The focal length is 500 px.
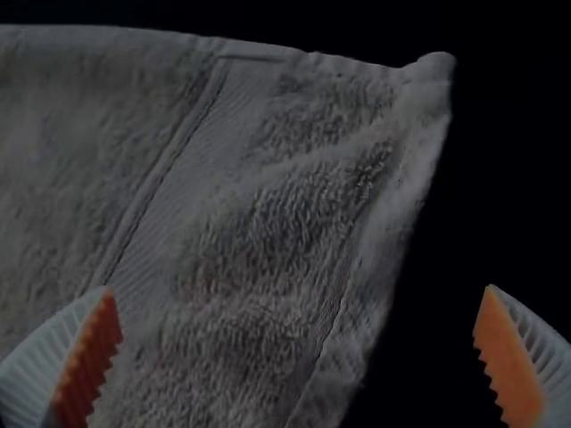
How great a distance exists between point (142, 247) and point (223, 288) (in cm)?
3.4

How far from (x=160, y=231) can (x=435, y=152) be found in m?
0.093

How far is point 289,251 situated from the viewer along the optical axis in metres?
0.149

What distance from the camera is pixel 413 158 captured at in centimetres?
14.8

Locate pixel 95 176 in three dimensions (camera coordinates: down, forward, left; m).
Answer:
(-0.019, 0.175, 0.075)

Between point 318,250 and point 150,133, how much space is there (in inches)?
3.14

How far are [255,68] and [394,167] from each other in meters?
0.067

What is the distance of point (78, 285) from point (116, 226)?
26mm

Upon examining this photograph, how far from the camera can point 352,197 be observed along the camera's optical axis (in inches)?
5.94

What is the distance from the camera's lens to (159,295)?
0.496ft

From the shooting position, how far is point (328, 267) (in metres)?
0.145

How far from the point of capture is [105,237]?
0.164m

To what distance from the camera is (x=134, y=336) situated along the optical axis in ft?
0.485

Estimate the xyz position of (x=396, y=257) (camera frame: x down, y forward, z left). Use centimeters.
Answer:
(0.9, 14.0, -3.0)

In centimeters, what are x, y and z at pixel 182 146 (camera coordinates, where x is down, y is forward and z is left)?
(-2.8, 17.3, 4.0)

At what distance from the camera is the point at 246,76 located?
0.177 metres

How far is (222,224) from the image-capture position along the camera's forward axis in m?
0.155
